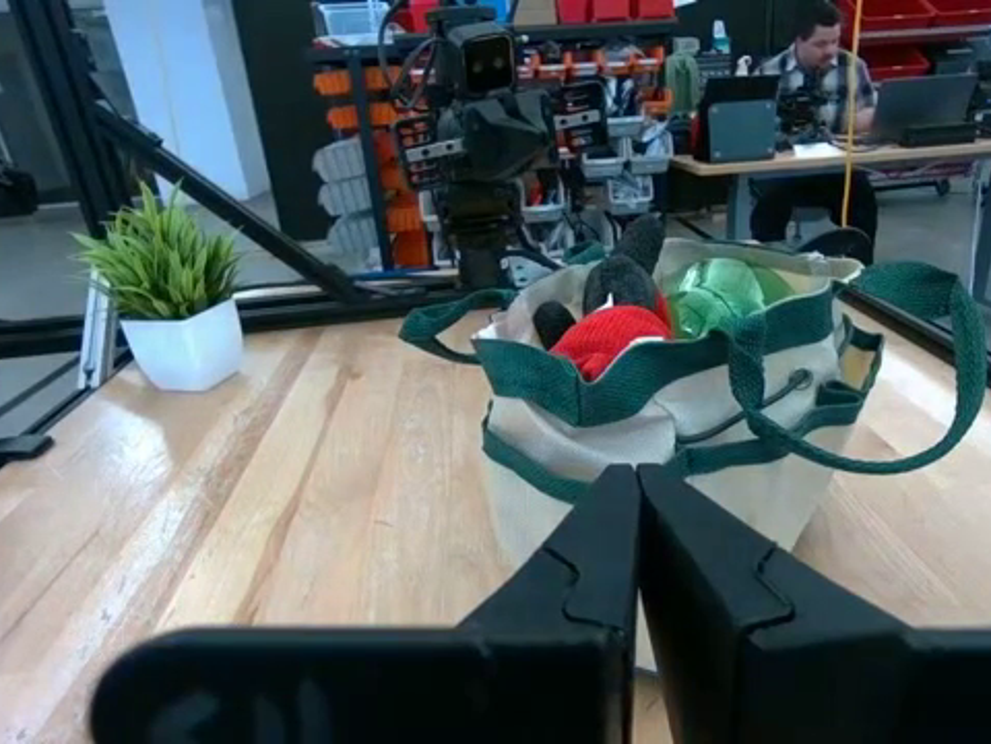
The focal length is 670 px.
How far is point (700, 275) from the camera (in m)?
0.318
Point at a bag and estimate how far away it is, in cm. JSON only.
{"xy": [731, 404], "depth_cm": 23.7}
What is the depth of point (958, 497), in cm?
37.0
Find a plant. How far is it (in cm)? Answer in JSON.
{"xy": [166, 267], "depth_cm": 52.8}
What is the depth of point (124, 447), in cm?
49.0
